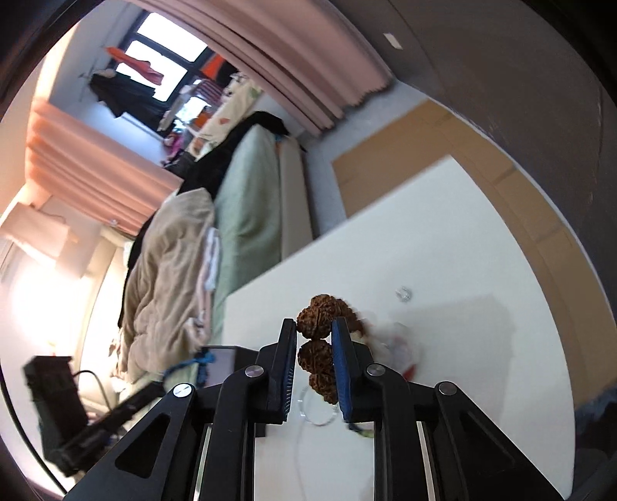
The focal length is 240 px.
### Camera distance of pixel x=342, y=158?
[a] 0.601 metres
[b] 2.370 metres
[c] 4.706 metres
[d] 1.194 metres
d

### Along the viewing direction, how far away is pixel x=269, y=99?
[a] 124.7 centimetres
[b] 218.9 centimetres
a

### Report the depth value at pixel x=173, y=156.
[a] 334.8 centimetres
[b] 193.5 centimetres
b

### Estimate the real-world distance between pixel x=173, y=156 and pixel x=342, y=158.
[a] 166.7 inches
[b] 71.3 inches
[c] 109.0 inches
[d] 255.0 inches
b

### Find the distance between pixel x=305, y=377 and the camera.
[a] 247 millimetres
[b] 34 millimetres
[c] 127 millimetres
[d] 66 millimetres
a

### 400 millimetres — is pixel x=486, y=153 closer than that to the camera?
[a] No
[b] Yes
a

